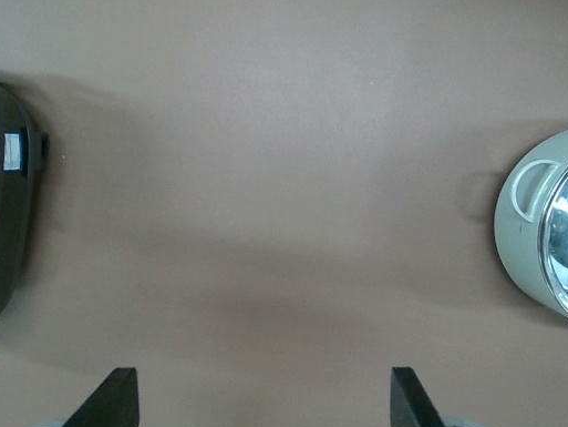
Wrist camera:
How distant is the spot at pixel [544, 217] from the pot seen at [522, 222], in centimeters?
3.3 cm.
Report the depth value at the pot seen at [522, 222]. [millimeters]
488 mm.
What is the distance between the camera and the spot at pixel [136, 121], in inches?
23.5 in.
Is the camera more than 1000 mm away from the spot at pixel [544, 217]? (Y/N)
N.
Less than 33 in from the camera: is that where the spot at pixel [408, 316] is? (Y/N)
Y.
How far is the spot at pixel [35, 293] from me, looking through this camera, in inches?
25.1 in.
